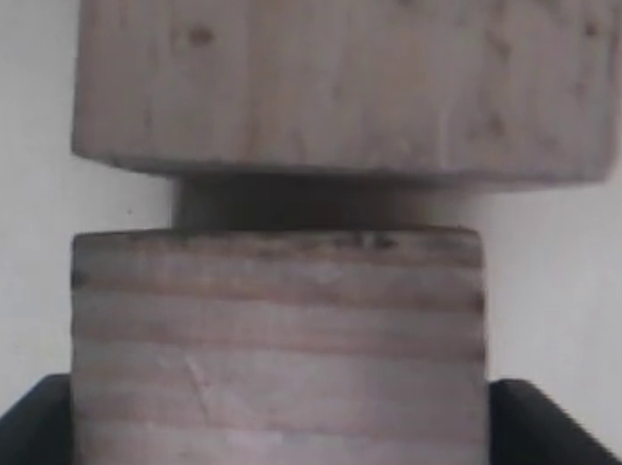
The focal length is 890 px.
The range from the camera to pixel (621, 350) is 0.159 metres.
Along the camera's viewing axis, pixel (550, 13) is 0.096 metres out.
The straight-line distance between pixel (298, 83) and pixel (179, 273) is 0.026 metres.
